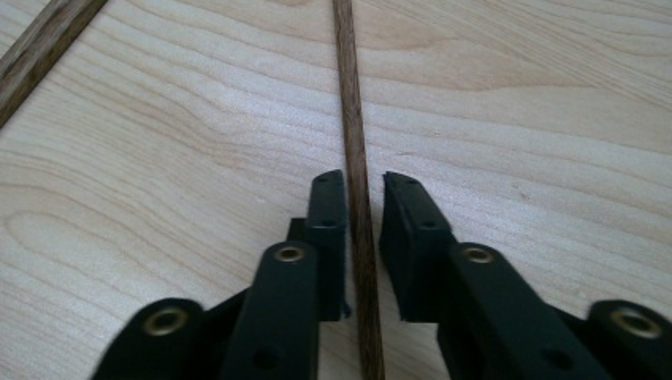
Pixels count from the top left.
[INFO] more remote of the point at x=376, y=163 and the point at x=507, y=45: point at x=507, y=45
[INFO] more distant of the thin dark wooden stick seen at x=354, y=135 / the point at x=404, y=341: thin dark wooden stick seen at x=354, y=135
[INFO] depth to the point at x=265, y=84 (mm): 128
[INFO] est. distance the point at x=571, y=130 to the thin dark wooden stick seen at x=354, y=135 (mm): 80
